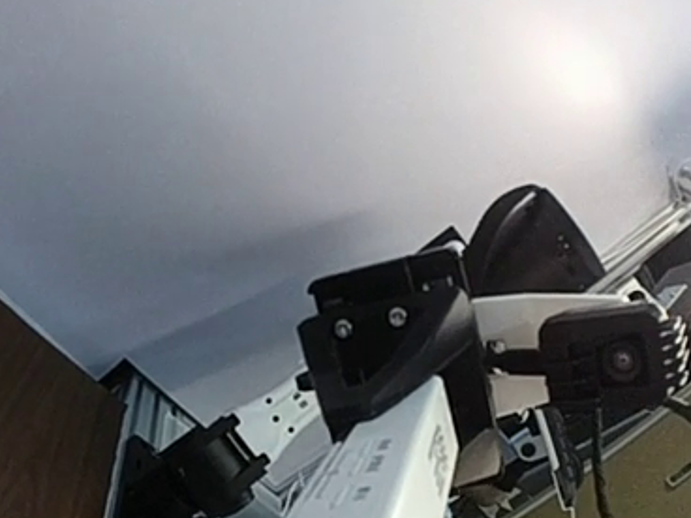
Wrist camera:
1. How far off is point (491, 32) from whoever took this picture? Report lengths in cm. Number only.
67.0
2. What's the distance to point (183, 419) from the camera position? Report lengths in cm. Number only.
79.4
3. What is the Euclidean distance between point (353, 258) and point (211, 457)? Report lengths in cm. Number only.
30.7
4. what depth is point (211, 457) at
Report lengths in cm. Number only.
53.7
